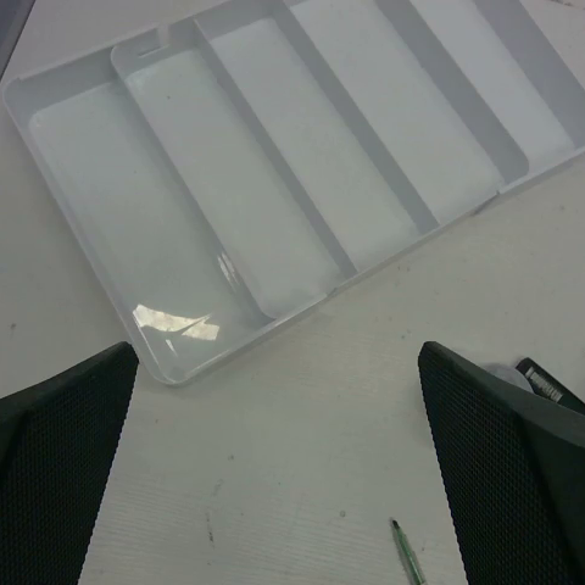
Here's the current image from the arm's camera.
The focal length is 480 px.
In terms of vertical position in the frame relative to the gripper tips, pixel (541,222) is further up.
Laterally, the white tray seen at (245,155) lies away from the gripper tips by 35 mm to the left.
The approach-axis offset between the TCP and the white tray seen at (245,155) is 282 mm.
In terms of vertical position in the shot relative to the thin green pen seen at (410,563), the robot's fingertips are further up.
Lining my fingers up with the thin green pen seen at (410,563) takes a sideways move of 91 mm to the right.
